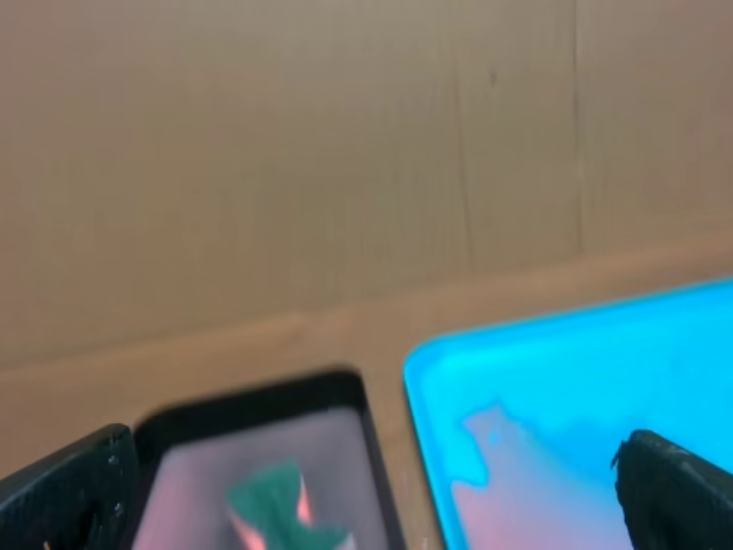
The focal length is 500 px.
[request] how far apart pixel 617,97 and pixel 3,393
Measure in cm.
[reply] Looks like 80.0 centimetres.
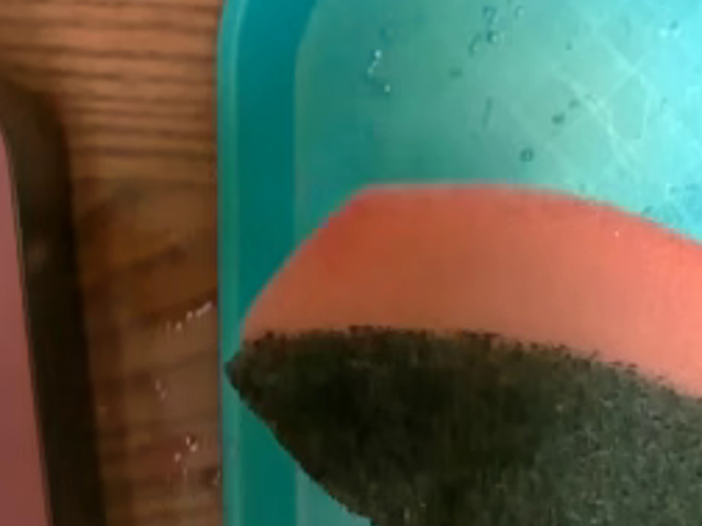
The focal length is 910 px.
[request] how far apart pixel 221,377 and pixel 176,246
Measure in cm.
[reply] Looks like 3.2 centimetres.
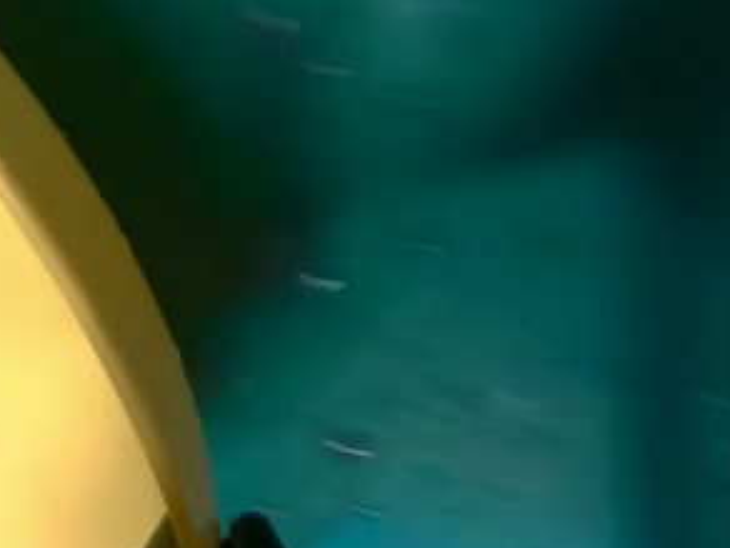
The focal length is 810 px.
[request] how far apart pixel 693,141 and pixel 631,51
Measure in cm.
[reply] Looks like 1.4 centimetres.
